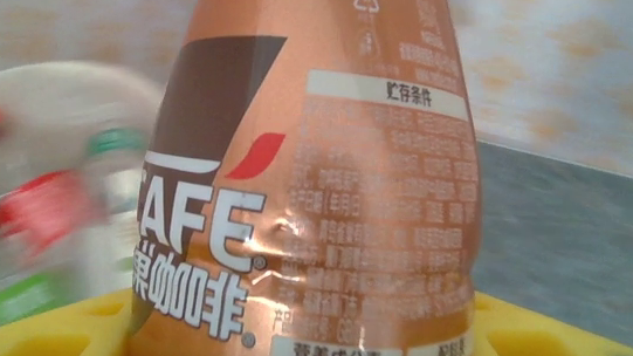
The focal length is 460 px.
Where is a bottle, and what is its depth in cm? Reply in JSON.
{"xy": [307, 252], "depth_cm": 5.6}
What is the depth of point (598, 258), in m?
0.48
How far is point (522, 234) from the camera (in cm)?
50.6
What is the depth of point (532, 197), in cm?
53.3
